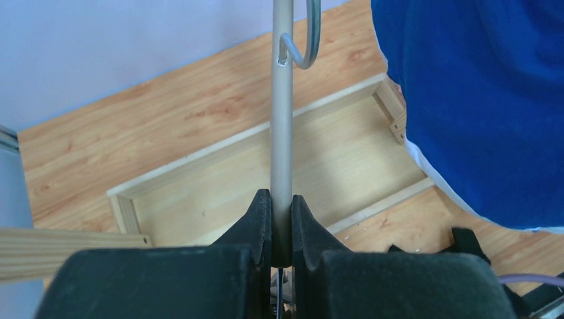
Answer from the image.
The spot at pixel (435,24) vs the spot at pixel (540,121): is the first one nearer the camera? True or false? false
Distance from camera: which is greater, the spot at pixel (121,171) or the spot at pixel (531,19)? the spot at pixel (121,171)
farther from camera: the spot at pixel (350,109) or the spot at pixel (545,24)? the spot at pixel (350,109)
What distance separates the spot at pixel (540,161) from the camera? ~18.8 centimeters
